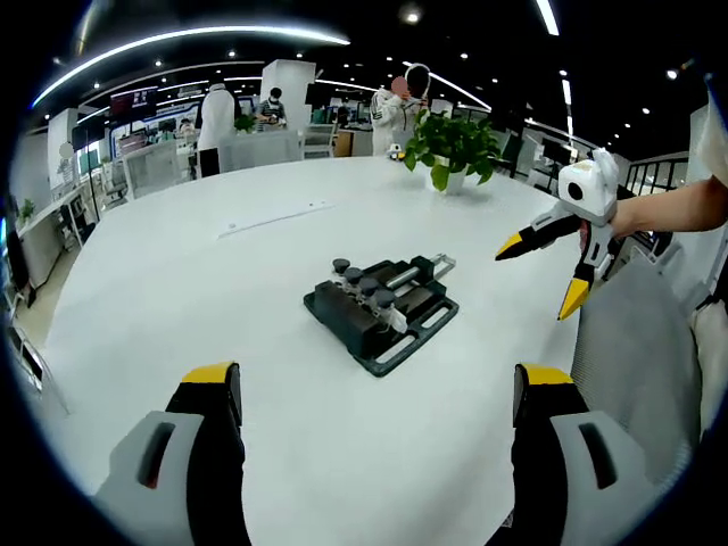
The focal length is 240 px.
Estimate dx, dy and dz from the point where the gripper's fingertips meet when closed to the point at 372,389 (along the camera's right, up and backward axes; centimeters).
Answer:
(-0.4, -5.6, -8.3)

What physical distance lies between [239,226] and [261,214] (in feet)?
0.243

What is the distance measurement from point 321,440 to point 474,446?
130 mm

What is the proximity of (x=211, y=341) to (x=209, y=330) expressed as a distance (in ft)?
0.059

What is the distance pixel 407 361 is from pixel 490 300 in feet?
0.573

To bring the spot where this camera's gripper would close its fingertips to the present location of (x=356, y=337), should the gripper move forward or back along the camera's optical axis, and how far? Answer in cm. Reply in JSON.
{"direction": "forward", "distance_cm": 9.7}

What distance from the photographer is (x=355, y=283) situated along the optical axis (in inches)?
9.36

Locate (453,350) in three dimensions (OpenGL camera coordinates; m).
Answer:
(0.089, -0.096, -0.244)

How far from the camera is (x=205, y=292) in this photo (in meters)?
0.270

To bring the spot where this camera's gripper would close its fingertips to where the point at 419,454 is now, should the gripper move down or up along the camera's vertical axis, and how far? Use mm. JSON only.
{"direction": "down", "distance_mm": 95}

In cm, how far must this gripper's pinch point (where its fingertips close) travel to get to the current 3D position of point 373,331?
9.7

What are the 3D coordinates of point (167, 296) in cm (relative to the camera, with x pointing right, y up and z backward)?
(-29.3, -4.6, -24.9)

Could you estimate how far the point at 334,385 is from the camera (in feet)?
0.649

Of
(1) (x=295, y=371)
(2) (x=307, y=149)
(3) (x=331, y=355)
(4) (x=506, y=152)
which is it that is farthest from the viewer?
(2) (x=307, y=149)

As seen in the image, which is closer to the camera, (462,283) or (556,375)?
(556,375)

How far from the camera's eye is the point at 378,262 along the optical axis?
379mm

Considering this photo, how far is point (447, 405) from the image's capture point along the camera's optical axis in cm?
18.7

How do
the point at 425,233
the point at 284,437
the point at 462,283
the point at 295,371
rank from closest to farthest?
the point at 284,437, the point at 295,371, the point at 462,283, the point at 425,233

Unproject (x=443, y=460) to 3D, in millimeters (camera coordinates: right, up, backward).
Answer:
(57, -159, -140)

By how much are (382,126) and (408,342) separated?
1.521m

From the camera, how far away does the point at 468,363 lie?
23.0 cm

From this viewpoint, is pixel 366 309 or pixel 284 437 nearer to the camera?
pixel 284 437

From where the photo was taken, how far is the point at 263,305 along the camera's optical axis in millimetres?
270

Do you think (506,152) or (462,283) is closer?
(462,283)

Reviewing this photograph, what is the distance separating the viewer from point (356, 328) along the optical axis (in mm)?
208

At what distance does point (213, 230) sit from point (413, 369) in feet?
1.495

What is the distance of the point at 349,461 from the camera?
138 millimetres
